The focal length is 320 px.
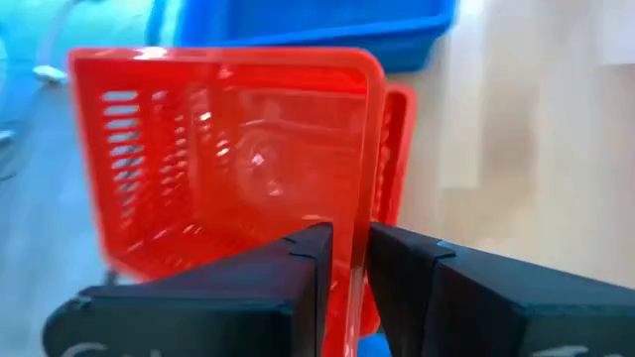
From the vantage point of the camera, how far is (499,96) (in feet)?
1.07

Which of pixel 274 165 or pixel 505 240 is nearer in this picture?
pixel 274 165

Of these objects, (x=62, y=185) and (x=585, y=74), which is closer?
(x=585, y=74)

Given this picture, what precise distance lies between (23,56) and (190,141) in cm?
283.7

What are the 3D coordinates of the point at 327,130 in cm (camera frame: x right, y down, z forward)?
(0.4, -2.7, 16.8)

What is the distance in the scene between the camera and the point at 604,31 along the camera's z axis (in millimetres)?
305

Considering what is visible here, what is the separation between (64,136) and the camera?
1843 mm

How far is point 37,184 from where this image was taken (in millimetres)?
1856

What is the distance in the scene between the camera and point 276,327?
36mm

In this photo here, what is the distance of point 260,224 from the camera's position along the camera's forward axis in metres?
0.20

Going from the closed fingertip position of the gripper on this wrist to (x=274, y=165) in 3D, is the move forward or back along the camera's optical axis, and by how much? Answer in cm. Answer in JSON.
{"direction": "forward", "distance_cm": 7.8}

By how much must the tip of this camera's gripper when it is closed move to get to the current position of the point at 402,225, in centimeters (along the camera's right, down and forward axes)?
(7.6, 2.7, 22.8)

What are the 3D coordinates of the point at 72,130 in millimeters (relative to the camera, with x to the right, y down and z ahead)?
(-1424, -296, 1829)

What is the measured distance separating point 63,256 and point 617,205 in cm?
217.6

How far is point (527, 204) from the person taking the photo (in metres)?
0.30

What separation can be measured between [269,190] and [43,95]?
2.54 m

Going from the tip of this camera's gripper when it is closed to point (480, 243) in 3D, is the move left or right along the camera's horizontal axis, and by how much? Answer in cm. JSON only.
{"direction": "right", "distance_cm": 14.6}

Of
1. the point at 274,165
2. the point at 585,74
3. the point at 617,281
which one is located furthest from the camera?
the point at 585,74

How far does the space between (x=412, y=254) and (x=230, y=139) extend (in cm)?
15.0

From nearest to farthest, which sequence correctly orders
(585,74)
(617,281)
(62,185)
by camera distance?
(617,281) → (585,74) → (62,185)

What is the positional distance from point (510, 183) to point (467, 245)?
73mm

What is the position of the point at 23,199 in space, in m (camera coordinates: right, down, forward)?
(-1.753, 0.107, 1.876)

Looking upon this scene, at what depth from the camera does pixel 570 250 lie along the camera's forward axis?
285 mm

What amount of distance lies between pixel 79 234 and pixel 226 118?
6.318 ft

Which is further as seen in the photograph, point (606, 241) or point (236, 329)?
point (606, 241)

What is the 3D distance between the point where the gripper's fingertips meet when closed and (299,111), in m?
0.09

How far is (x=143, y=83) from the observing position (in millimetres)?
182
